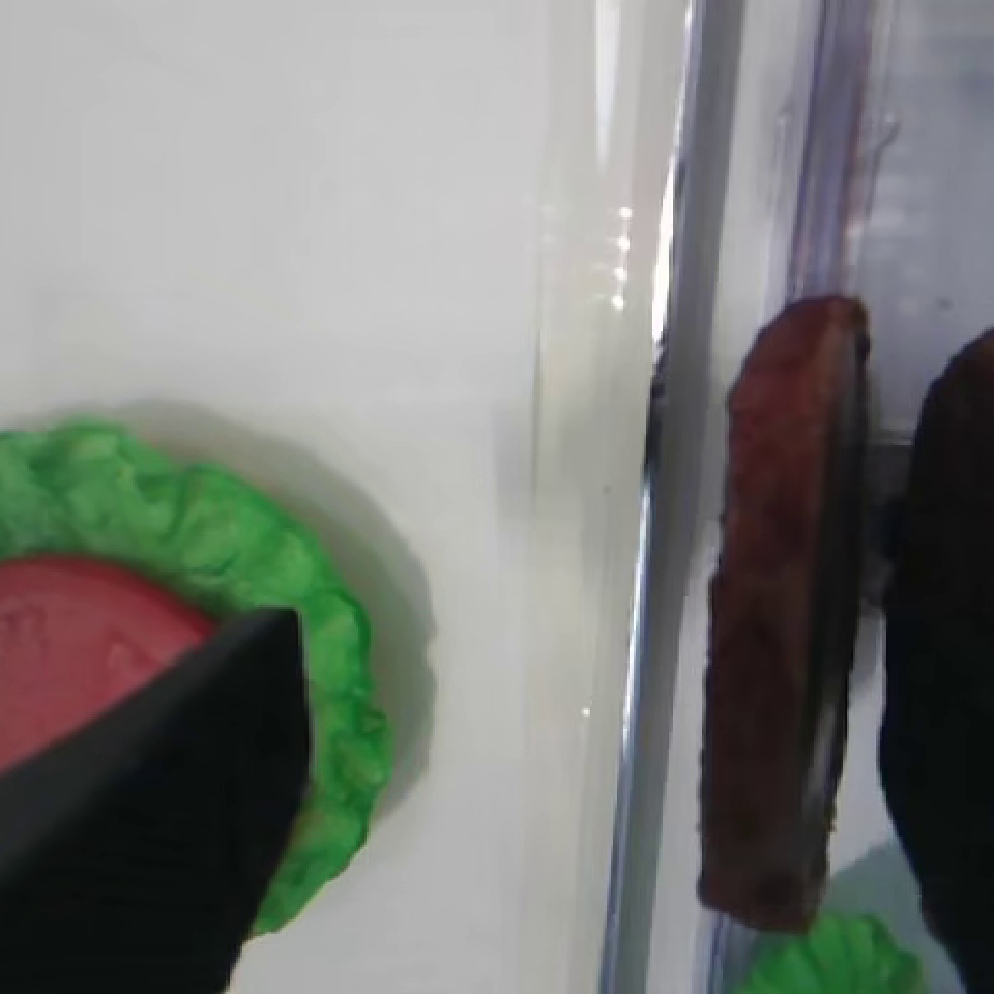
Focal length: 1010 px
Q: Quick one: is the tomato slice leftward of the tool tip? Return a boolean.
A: true
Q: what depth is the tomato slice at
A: 7.6 inches
